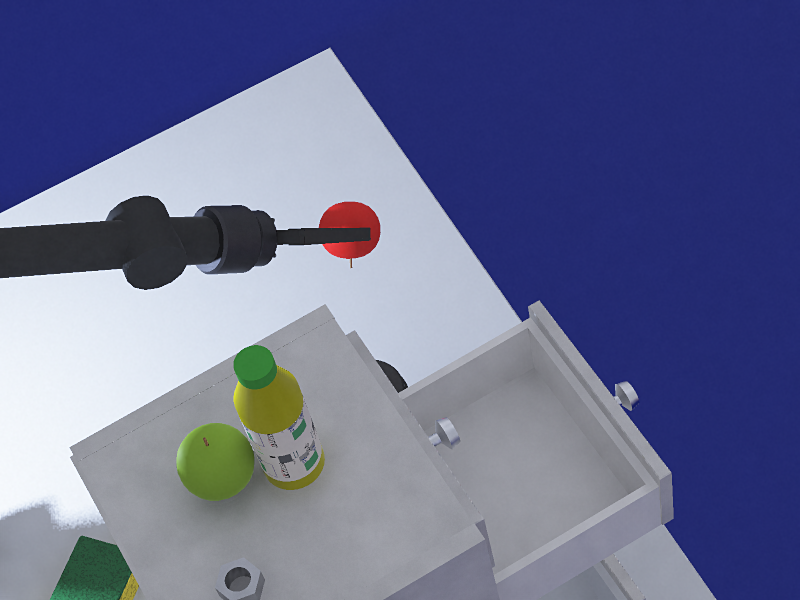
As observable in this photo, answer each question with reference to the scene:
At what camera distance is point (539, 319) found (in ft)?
5.526

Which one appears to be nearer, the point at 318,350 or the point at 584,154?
the point at 318,350

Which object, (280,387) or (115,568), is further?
(115,568)

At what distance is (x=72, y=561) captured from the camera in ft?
6.786

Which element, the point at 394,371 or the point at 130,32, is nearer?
the point at 394,371

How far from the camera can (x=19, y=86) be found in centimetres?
378.5

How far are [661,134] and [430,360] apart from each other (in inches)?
56.33

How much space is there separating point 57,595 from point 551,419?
642mm

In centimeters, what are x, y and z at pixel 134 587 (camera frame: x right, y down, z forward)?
(-29.4, 31.8, 207.2)

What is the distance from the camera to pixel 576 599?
6.117 feet

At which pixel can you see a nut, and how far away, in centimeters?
[235,572], 143.9 centimeters

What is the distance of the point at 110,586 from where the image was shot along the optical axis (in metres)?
2.045

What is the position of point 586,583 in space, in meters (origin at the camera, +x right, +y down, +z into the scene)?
(0.186, 0.283, 1.872)

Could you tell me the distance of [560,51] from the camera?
3.634 m

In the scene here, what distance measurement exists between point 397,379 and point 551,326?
0.365m

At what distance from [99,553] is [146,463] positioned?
0.589 meters

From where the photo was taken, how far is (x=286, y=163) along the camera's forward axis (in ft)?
7.797

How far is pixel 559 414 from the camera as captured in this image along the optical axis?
173.0 cm
